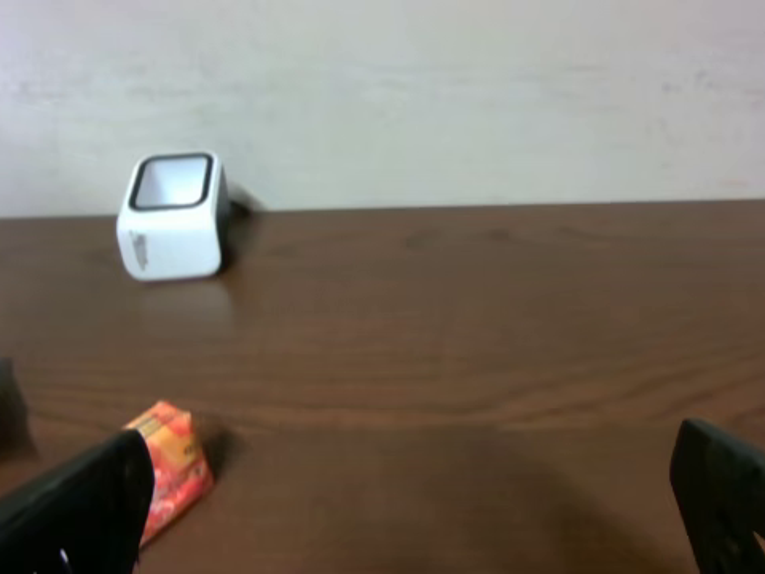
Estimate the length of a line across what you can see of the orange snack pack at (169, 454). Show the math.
Real size: about 5.8 cm
Edges: (163, 401), (177, 515)
Size in pixels = sqrt((177 - 163)^2 + (515 - 401)^2) = 115 px
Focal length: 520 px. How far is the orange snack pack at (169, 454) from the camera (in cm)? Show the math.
Distance from the camera = focal length * real size / size in pixels = 520 * 5.8 / 115 = 26.2 cm
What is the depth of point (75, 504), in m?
0.072
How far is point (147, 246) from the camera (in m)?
0.448
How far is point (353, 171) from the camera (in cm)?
56.9
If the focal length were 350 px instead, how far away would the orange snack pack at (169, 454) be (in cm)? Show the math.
Distance from the camera = focal length * real size / size in pixels = 350 * 5.8 / 115 = 17.7 cm
